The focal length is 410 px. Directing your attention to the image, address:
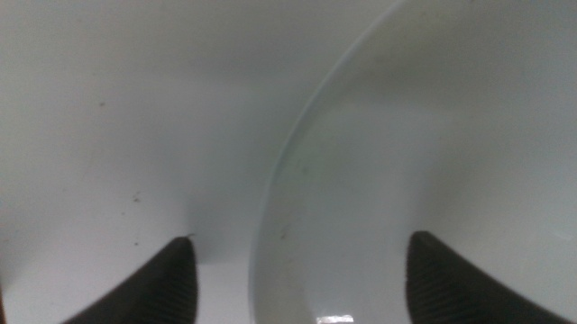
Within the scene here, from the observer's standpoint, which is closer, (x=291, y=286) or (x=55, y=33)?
(x=55, y=33)

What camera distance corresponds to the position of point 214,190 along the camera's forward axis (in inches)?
4.78

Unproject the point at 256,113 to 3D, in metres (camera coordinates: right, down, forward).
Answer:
(-0.009, -0.014, 0.116)

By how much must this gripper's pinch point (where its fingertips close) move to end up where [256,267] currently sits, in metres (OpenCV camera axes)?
(-0.014, 0.002, 0.010)

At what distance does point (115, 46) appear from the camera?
10.9 centimetres

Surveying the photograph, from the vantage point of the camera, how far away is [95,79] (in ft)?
0.363

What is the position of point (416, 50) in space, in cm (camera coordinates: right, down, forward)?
(3.6, -3.1, 11.4)

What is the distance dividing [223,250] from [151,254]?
0.022 m

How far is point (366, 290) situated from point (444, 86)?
0.069m

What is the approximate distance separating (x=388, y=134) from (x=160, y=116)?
6.6cm

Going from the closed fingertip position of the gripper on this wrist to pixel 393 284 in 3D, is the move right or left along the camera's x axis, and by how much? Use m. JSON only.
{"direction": "right", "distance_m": 0.031}

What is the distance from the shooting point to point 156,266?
0.098m

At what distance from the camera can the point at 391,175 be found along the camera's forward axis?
0.124 m

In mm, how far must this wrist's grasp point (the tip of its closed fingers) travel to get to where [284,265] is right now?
12

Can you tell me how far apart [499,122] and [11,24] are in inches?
5.44

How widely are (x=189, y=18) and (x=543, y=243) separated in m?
0.131

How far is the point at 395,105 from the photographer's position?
0.118 metres

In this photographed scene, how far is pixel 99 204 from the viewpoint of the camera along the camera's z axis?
0.120m

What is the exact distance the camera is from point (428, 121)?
12.0 centimetres

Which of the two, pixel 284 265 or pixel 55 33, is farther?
pixel 284 265

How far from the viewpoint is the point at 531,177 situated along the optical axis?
0.129 metres

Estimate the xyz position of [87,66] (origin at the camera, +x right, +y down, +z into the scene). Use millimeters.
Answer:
(-53, -26, 110)

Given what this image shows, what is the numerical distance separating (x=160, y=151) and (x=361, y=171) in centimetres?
5.9
